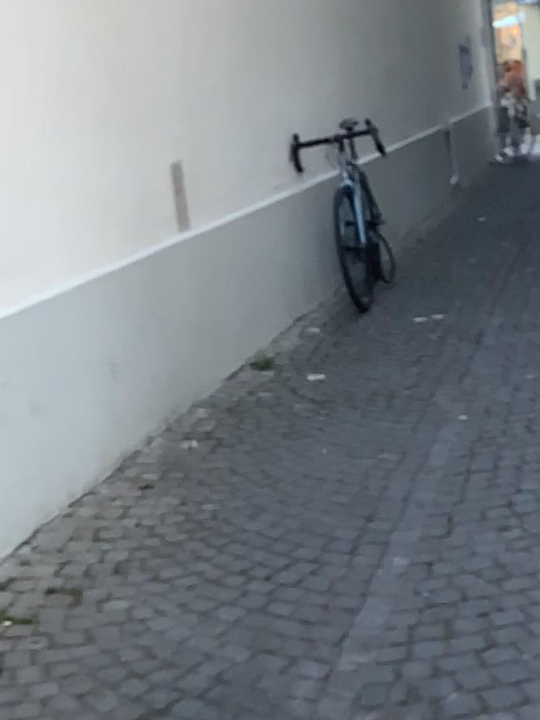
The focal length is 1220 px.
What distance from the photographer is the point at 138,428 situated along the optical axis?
446 centimetres

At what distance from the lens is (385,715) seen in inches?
97.2

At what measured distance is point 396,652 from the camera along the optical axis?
273 centimetres

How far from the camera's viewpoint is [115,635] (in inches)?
115

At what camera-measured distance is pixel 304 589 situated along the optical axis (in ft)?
10.2

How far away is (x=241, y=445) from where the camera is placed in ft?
14.2

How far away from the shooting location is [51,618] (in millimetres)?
3023

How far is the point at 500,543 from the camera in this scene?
3.24m

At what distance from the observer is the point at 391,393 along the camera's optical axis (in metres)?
4.84

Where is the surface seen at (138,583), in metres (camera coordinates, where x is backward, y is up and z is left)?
(-3.20, -0.57, 0.34)
